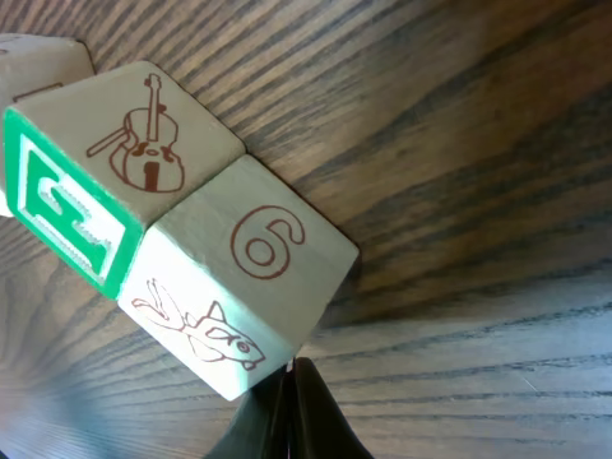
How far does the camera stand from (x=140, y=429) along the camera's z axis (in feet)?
0.731

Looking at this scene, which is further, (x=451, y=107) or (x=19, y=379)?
(x=19, y=379)

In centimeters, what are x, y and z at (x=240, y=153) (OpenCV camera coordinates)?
(-1.4, -1.6, 8.6)

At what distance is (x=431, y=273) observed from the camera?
0.084 metres

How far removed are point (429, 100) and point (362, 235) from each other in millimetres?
30

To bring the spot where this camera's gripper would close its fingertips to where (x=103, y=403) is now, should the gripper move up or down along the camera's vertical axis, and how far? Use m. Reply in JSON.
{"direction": "down", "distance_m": 0.065}

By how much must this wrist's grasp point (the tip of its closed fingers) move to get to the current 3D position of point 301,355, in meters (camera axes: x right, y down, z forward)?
(0.003, 0.001, 0.023)

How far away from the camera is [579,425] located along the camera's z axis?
3.43 inches

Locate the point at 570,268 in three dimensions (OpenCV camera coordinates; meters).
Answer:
(0.044, 0.006, 0.071)

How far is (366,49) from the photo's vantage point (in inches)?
2.60

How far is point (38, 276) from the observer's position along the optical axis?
175 mm

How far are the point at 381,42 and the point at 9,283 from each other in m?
0.214

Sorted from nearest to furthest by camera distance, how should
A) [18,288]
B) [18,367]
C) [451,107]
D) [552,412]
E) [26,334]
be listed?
[451,107], [552,412], [18,288], [26,334], [18,367]

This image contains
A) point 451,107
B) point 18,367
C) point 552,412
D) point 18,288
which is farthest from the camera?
point 18,367

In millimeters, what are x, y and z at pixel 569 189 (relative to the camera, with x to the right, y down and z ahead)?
(40, -6, 64)

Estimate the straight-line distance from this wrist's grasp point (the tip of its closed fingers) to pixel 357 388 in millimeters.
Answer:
29

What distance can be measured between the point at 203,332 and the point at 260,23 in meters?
0.056

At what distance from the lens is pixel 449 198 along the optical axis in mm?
73

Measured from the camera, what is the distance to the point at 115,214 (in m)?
0.067

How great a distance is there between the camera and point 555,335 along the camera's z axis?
0.258 ft

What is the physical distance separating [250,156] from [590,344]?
73 mm

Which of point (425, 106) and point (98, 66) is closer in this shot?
point (425, 106)

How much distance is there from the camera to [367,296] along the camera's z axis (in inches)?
3.72

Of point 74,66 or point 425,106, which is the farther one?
point 74,66

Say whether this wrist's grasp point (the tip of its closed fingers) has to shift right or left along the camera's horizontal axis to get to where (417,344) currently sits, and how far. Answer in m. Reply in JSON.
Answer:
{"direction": "right", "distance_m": 0.030}
